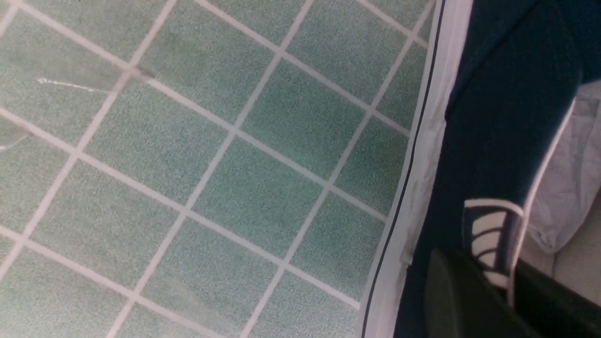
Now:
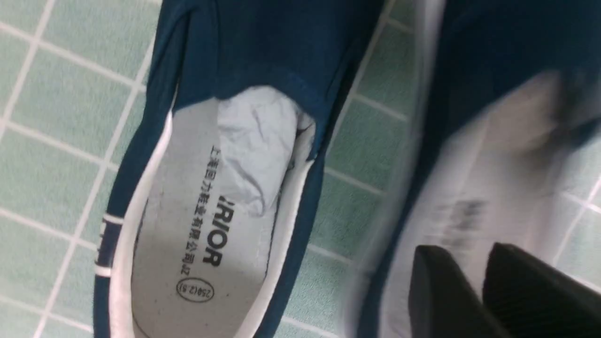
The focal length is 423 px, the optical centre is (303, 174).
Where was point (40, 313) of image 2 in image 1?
out of view
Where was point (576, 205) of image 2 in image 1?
out of view
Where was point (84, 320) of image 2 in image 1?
out of view
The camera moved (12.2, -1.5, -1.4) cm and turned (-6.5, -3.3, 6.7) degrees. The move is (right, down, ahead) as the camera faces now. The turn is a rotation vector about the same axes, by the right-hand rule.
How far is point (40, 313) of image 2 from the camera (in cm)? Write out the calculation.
Match in image 1: out of view, so can't triangulate
Depth by eye ≈ 21.4 cm
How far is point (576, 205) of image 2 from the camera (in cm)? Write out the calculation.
Match in image 1: out of view, so can't triangulate
Depth by eye ≈ 24.1 cm
